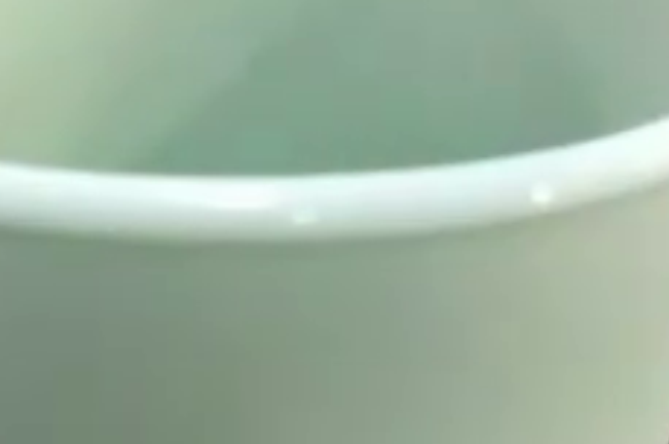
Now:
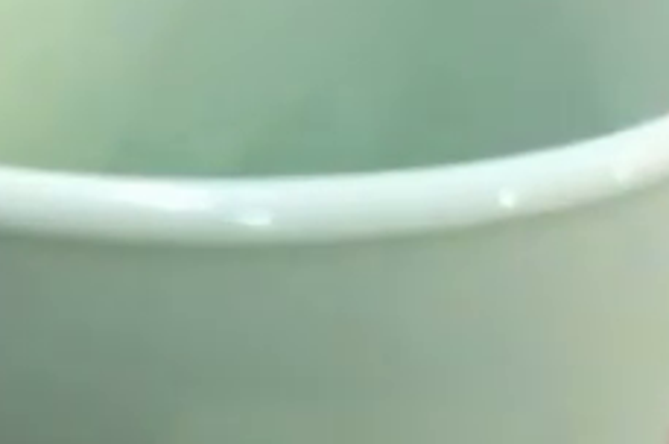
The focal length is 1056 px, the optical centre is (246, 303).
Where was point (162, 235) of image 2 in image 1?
moved
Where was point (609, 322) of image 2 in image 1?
on the gripper
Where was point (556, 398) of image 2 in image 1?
on the gripper
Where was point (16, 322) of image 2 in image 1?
on the gripper
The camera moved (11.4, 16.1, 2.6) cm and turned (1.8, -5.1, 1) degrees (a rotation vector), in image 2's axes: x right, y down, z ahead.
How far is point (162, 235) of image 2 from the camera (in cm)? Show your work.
Match in image 1: it moved, so can't triangulate
Depth by eye ≈ 4.7 cm
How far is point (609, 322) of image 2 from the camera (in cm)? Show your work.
Match in image 1: it moves with the camera, so can't triangulate
Depth by eye ≈ 5.6 cm
